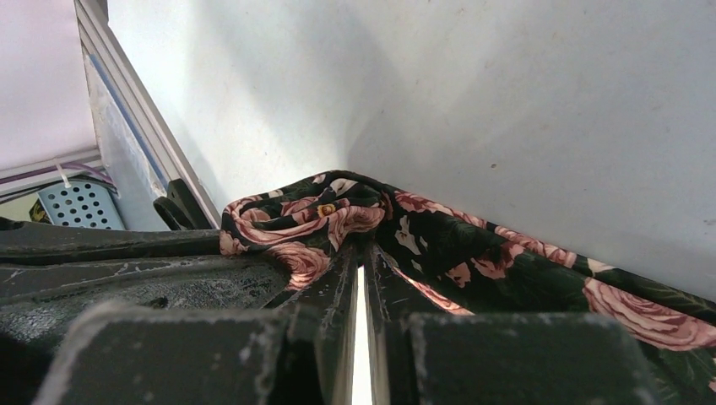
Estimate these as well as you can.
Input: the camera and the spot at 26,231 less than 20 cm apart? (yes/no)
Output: Yes
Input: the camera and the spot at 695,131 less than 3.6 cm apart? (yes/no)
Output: No
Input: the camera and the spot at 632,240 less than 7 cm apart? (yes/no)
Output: No
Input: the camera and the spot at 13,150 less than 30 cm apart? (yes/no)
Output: No
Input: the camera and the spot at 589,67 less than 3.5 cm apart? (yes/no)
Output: No
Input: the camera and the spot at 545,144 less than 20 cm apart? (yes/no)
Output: Yes
